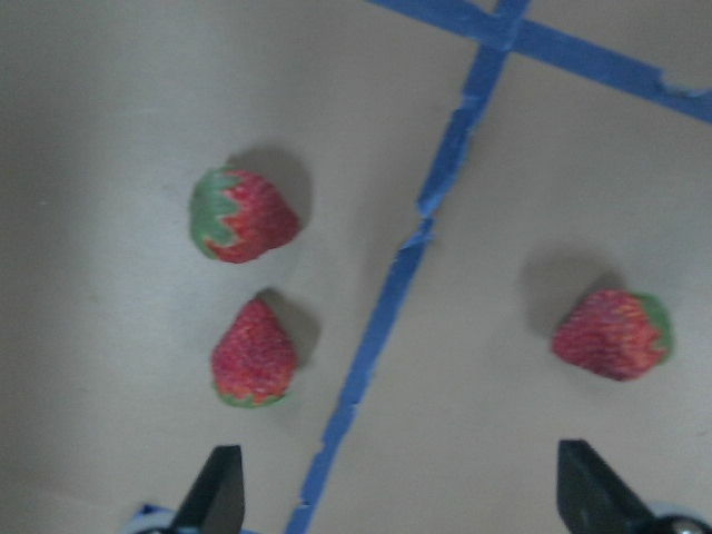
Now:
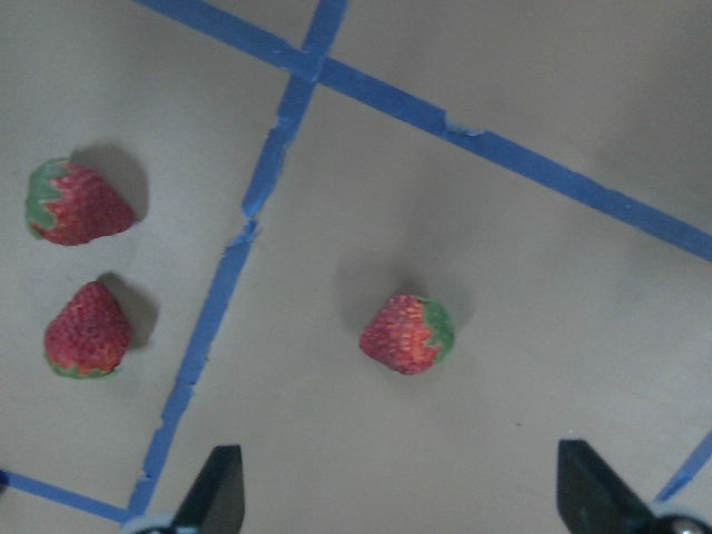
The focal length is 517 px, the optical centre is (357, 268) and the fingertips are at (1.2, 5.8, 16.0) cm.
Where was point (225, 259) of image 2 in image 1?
[396, 264]
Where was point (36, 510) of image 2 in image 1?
out of view
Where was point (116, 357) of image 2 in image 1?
[285, 381]
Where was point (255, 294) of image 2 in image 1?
[429, 300]
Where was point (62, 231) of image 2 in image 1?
[240, 248]
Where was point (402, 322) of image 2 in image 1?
[621, 322]
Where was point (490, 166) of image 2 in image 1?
out of view
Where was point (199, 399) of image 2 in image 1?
[363, 419]
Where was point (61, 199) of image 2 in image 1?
[239, 212]
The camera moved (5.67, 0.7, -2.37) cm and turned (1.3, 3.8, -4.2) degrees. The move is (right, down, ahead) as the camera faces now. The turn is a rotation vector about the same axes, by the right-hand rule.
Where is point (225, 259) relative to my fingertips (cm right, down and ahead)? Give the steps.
Same point in image 1: (396, 264)
Lens distortion: small
Without the rotation = (396, 264) rotated by (-1.3, -3.8, 4.2) degrees = (361, 277)
Parallax in x = 361 − 225 = 136 px
Pixels from centre = 361 − 357 = 4 px
Depth = (focal length × move right − pixels from centre × move ahead) ÷ parallax = (517 × 5.67 − 4 × (-2.37)) ÷ 136 = (2931.39 − (-9.48)) ÷ 136 = 2940.87 ÷ 136 = 21.6 cm
Right of the camera = (x − centre x) × depth ÷ focal length = (225 − 357) × 21.6 ÷ 517 = -5.5 cm
Down from the camera = (y − centre y) × depth ÷ focal length = (259 − 268) × 21.6 ÷ 517 = -0.4 cm
Offset = (right, down, depth) − fingertips = (-5.5, -0.4, 21.6) − (1.2, 5.8, 16.0) = (-6.7, -6.2, 5.6) cm
Between the fingers? no
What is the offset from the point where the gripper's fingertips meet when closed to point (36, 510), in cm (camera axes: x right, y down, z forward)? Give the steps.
Same point in image 1: out of view, so can't triangulate
Depth ≈ 26.1 cm
Right of the camera ≈ -16.4 cm
Down from the camera ≈ 12.3 cm
Offset = (right, down, depth) − fingertips = (-16.4, 12.3, 26.1) − (1.2, 5.8, 16.0) = (-17.6, 6.5, 10.1) cm
Between the fingers? no
